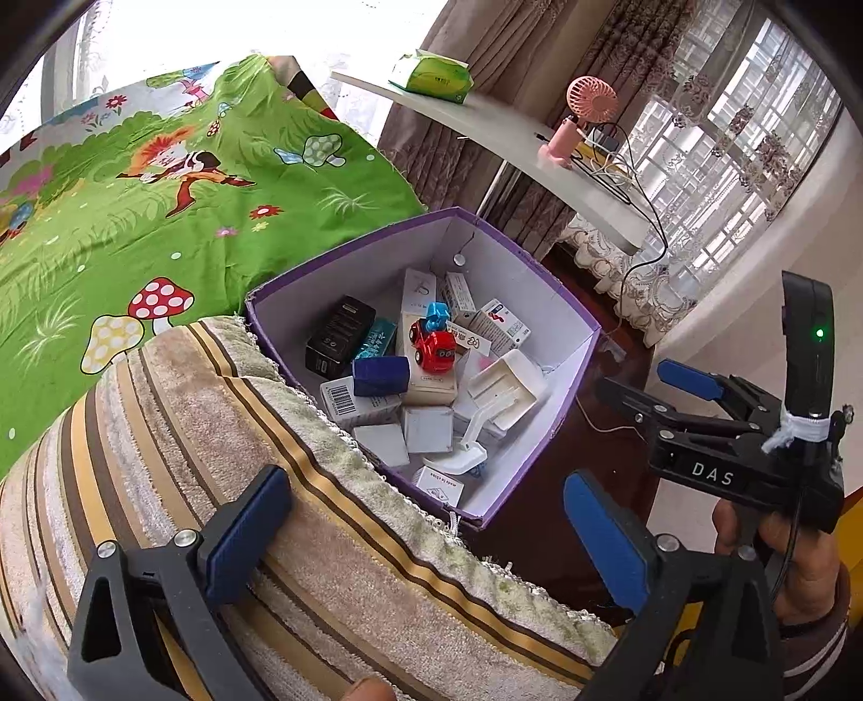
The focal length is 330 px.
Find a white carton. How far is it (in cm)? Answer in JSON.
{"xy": [492, 322], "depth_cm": 40.5}
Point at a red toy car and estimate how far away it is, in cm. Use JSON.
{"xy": [436, 349], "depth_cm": 29.7}
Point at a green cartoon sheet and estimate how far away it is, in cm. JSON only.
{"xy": [166, 196], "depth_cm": 25.9}
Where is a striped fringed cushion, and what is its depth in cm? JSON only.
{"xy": [364, 588], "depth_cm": 8.7}
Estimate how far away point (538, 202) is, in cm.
124.7
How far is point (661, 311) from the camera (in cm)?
128.7
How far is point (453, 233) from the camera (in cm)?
41.5
